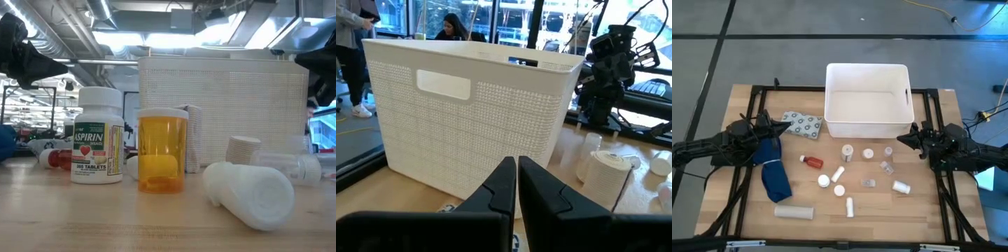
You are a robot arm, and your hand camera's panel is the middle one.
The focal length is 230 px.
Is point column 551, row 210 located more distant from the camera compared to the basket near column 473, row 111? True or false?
false

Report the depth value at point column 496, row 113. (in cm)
23.8 cm

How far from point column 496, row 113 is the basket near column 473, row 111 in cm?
2.9 cm

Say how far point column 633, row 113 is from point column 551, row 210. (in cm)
101.9 cm

